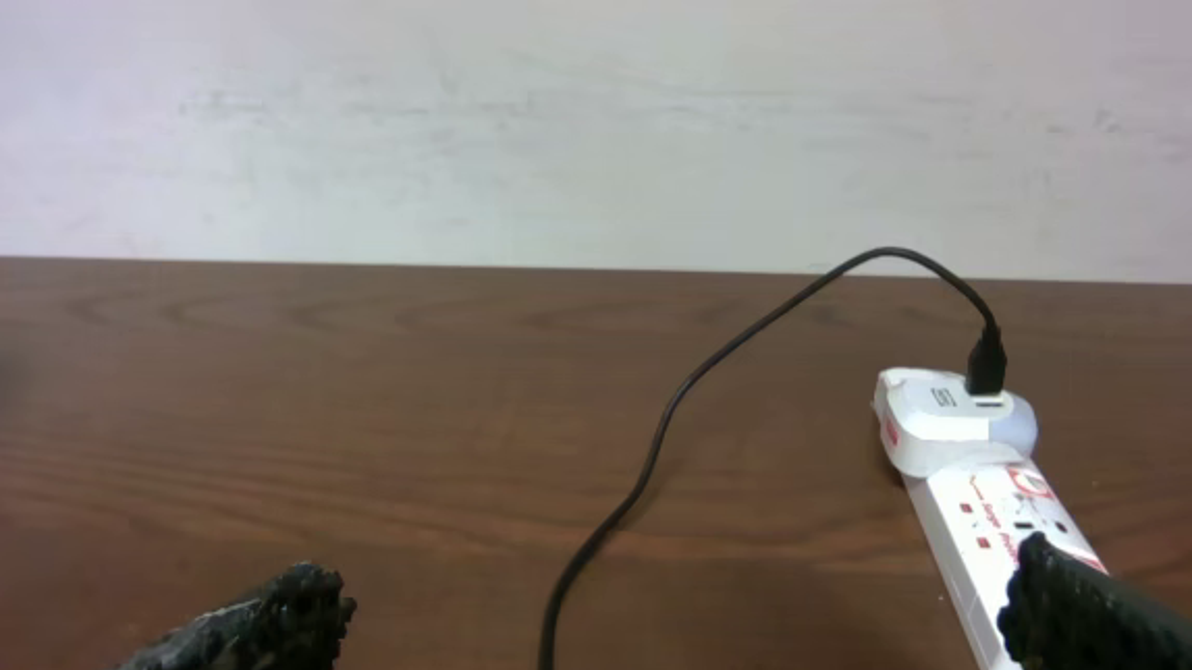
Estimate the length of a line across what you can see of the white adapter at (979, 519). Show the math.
Actual size ≈ 6.5 cm
Opposite edges: (929, 541), (1049, 489)
Apparent size = √((1049 - 929)² + (541 - 489)²) = 131 px
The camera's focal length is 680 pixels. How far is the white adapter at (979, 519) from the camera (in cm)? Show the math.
Depth = focal length · actual size / apparent size = 680 · 6.5 / 131 = 33.7 cm
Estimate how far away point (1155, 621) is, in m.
0.071
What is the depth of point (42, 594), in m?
0.304
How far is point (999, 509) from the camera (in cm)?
31.2
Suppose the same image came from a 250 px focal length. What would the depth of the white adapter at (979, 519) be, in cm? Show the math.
Depth = focal length · actual size / apparent size = 250 · 6.5 / 131 = 12.4 cm
